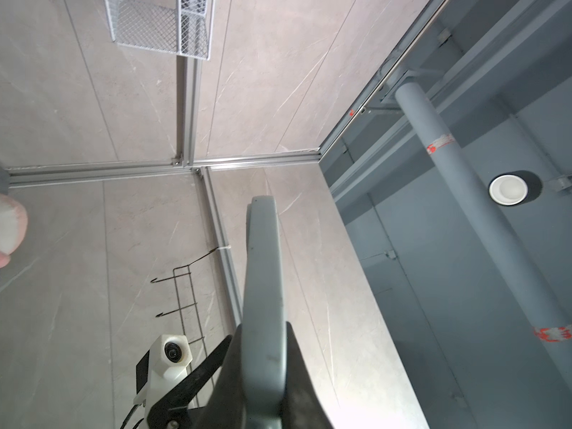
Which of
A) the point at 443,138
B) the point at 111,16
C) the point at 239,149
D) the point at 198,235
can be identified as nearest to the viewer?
the point at 111,16

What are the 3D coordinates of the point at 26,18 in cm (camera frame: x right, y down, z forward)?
(-39.5, -27.9, 31.8)

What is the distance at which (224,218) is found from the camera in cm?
74.1

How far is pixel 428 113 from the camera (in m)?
1.750

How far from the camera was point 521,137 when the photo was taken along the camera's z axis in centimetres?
197.5

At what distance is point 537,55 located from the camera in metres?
1.741

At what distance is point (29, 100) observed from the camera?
0.415 m

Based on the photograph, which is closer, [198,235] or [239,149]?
[198,235]

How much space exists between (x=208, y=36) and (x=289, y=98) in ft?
1.108

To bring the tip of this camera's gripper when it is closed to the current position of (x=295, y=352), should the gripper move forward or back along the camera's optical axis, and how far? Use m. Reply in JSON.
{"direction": "back", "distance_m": 0.019}

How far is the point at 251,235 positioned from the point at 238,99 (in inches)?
23.64

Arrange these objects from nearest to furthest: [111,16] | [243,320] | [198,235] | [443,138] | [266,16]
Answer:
[243,320] < [111,16] < [266,16] < [198,235] < [443,138]

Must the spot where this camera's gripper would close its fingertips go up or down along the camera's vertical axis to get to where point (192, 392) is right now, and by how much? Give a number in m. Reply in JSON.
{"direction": "down", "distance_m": 0.072}

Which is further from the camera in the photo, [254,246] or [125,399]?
[125,399]

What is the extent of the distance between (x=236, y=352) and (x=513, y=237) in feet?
6.243

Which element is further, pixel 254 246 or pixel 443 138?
pixel 443 138

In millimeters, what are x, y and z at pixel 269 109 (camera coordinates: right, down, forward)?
(-50, -282, 673)

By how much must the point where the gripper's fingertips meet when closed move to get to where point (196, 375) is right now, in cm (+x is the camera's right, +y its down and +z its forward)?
(-5.6, 6.2, 7.8)

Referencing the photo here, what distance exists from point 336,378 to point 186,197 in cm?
64.4

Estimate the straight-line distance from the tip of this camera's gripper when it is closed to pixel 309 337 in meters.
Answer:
0.671

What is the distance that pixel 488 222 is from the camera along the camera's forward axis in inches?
60.01

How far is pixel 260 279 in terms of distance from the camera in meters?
0.073

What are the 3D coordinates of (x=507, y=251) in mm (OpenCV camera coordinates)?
(1222, 189, 1469)

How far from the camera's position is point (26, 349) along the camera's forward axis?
0.460 metres

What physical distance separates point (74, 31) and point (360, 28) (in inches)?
22.28

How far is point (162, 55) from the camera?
44.1cm

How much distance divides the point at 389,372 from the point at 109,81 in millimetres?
993
